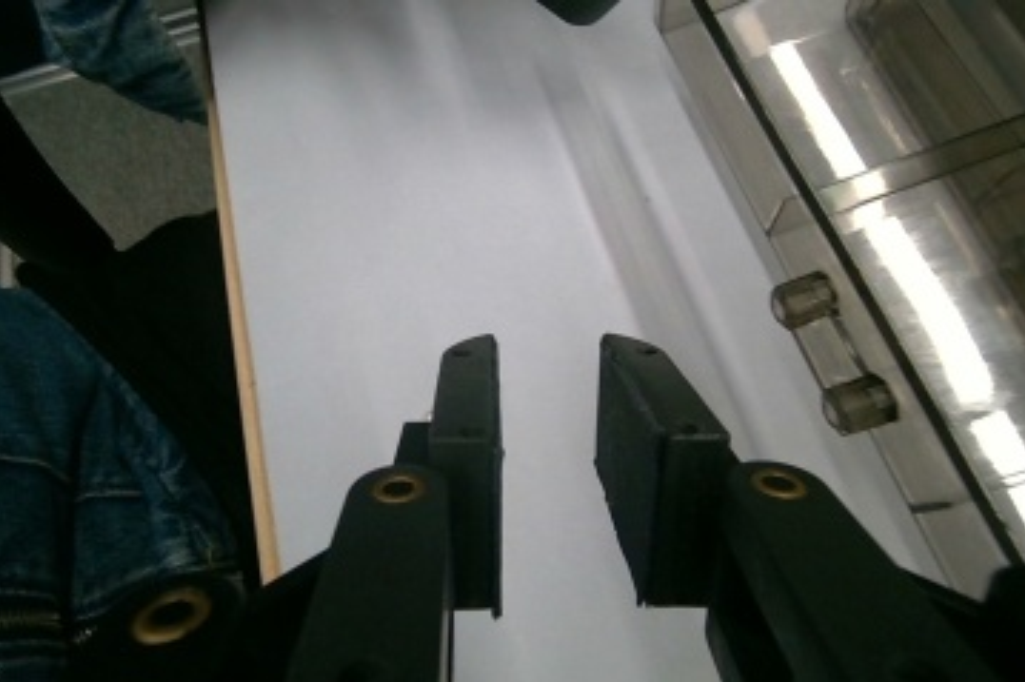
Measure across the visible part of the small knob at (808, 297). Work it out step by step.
Physical size ~ 1.2 cm
Edge pixels: (776, 311), (831, 289)
Apparent size = sqrt((831 - 776)**2 + (311 - 289)**2) = 59 px
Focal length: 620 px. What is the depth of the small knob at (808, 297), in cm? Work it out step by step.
Depth = focal length * physical size / apparent size = 620 * 1.2 / 59 = 12.6 cm
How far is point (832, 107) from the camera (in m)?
0.20
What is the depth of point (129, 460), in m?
0.26
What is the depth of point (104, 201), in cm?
103.4
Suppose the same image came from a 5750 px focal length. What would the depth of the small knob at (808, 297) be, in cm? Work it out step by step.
Depth = focal length * physical size / apparent size = 5750 * 1.2 / 59 = 116.9 cm
